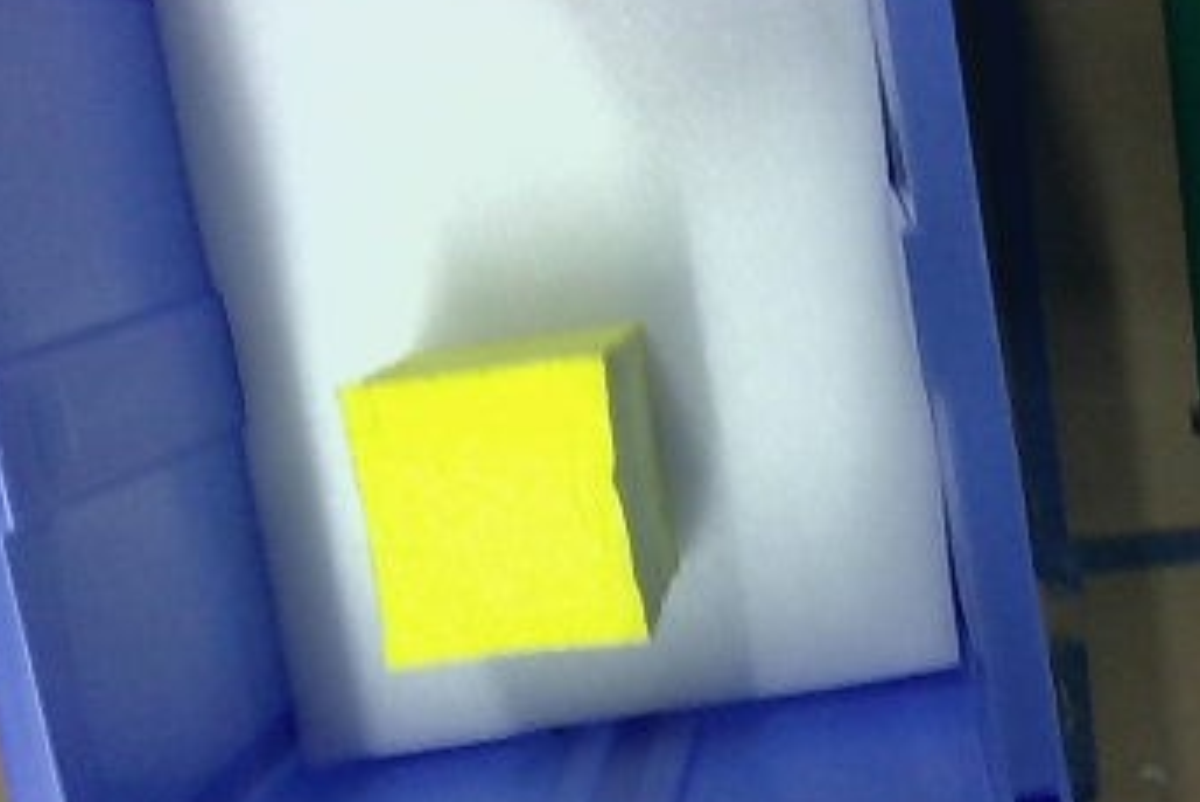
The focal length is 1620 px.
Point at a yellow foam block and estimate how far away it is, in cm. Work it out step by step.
Pixel: (505, 457)
Opposite edges: (369, 523), (660, 478)
Apparent size = √((660 − 369)² + (523 − 478)²) = 294 px
Real size ≈ 6.7 cm
Depth = focal length × real size ÷ apparent size = 1620 × 6.7 ÷ 294 = 36.9 cm
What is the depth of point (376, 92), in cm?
39.7
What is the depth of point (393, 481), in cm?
34.8
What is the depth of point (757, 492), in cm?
40.3
